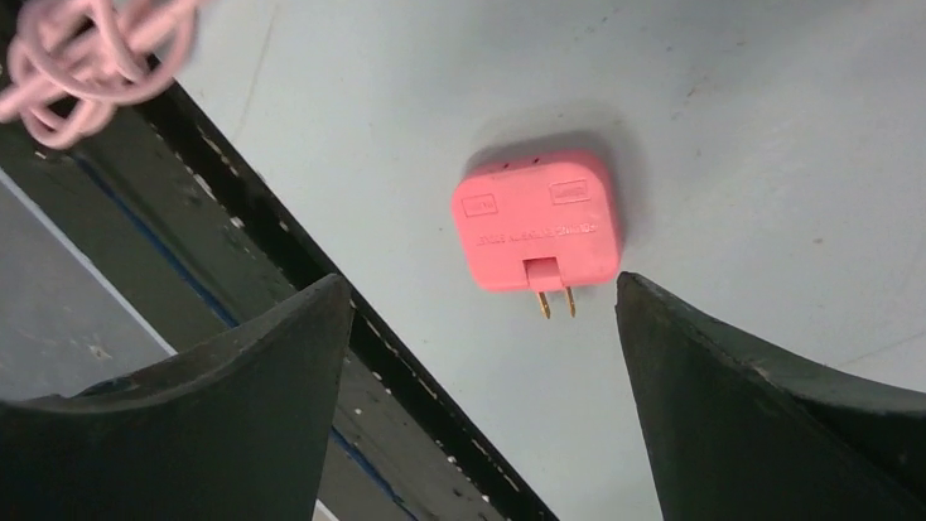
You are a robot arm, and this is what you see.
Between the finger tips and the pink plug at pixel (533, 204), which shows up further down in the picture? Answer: The finger tips
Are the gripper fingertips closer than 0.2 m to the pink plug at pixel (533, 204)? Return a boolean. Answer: True
